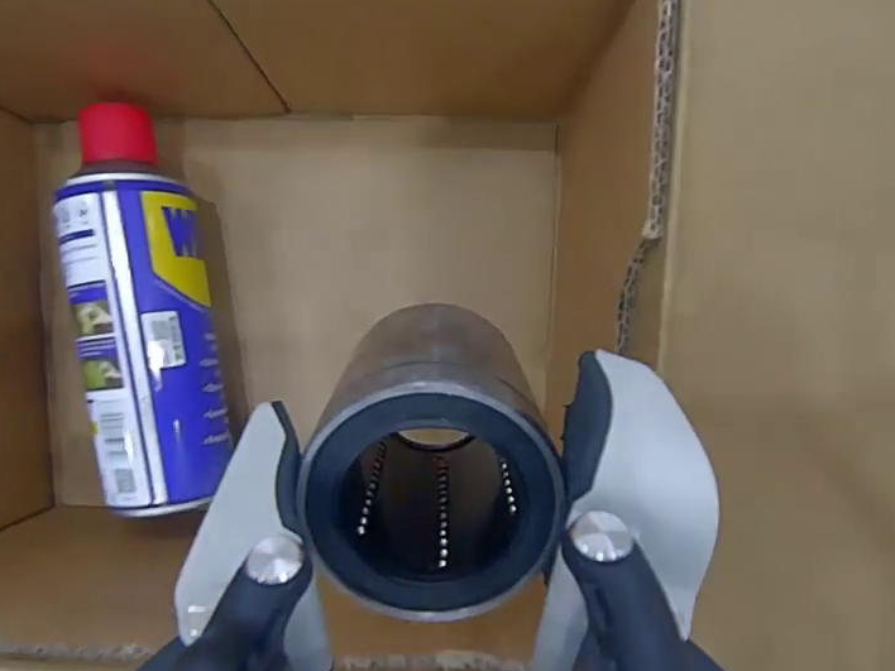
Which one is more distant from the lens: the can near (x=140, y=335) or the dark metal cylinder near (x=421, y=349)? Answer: The can.
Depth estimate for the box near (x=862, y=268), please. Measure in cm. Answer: 13.9 cm.
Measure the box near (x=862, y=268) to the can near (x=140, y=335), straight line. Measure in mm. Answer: 272 mm.
